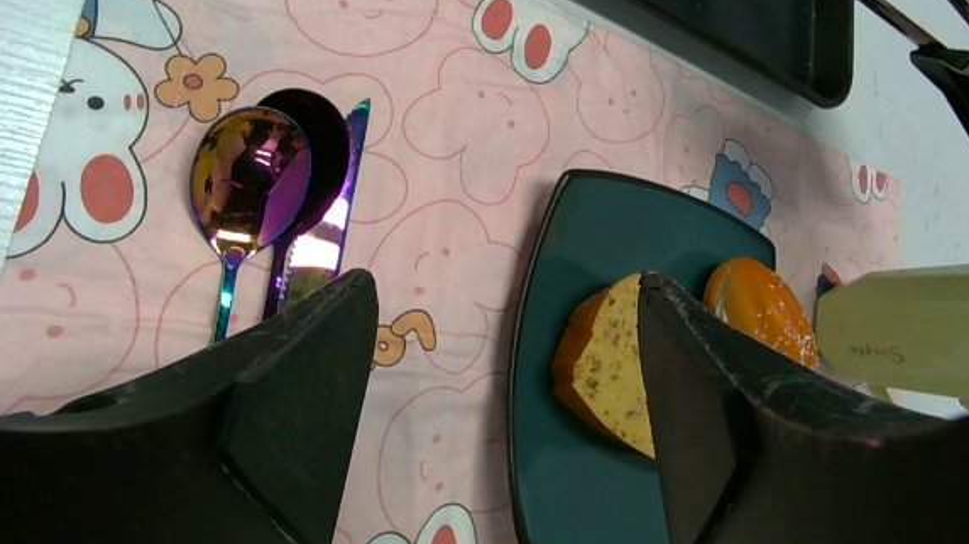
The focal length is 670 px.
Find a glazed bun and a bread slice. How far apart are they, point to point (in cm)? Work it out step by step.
Glazed bun: pixel (765, 310), depth ≈ 34.3 cm
Bread slice: pixel (613, 360), depth ≈ 29.6 cm
Gap across the image ≈ 8.6 cm
Depth gap = 34.3 - 29.6 = 4.7 cm
Total distance = sqrt(gap across the image^2 + depth gap^2) = sqrt(8.6^2 + 4.7^2) = 9.8 cm
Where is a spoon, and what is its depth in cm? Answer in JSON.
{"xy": [246, 181], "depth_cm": 21.8}
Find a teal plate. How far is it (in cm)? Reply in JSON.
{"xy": [575, 478], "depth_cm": 29.8}
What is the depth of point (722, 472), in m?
0.083
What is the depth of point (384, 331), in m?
0.269
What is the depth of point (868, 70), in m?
0.543
